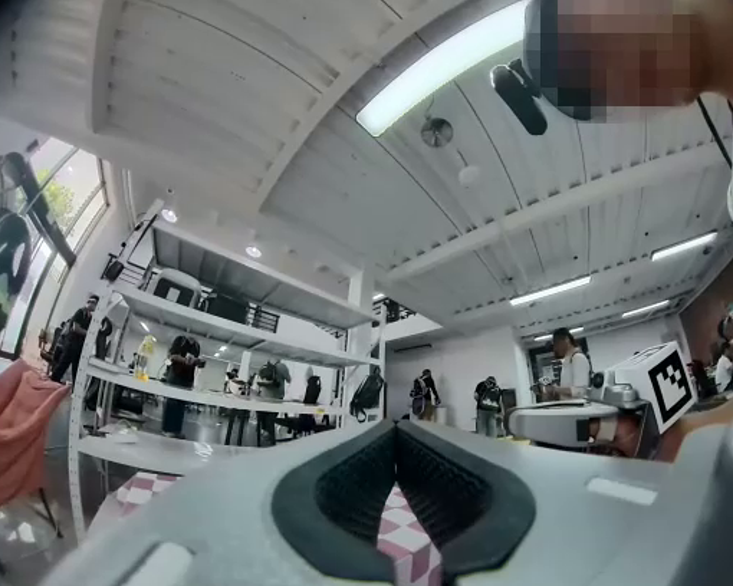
Prompt: Depth reading at the surface at (278, 152), in feet? Answer in a sentence.
Response: Its depth is about 6.0 ft.

Prompt: Farther one, the surface at (480, 361) or the surface at (498, 181)? Answer in a sentence.
Response: The farther one is the surface at (480, 361).

Prompt: Is the surface at (247, 374) more in the foreground than the surface at (423, 145)? Yes or no?
Response: No

Prompt: What's the range from the camera to the surface at (391, 194), in feet? Tell me briefly.
Response: About 7.3 ft.

